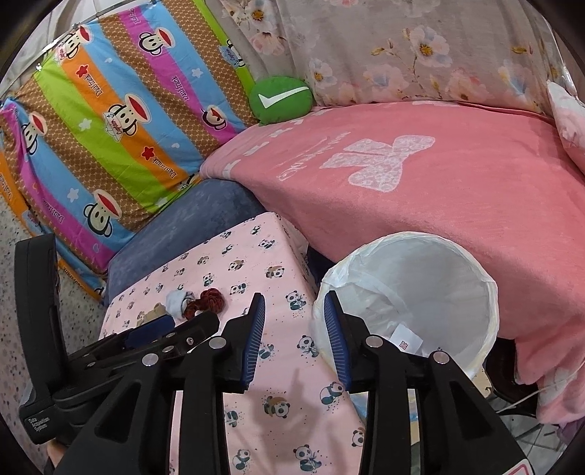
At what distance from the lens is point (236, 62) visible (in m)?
0.914

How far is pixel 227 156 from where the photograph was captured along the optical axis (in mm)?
940

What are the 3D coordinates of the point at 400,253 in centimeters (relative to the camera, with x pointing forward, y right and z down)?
(33.5, 17.1, 1.2)

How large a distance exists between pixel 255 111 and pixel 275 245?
3.316ft

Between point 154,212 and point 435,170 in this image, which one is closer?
point 435,170

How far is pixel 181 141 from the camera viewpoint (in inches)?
35.80

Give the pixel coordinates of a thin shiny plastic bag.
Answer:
(486, 303)

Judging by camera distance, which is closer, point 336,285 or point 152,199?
point 336,285

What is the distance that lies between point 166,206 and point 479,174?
1198 millimetres

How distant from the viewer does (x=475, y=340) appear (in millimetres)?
191

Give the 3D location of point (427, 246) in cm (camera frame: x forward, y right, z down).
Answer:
(30.4, 20.3, 0.1)

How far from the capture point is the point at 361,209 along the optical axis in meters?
0.387

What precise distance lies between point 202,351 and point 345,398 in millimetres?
211

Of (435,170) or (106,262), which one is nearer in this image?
(435,170)

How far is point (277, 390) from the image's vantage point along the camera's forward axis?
0.238 meters

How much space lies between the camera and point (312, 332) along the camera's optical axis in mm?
277

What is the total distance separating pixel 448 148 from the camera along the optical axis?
38.6 centimetres

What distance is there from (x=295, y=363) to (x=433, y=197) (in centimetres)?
32.5
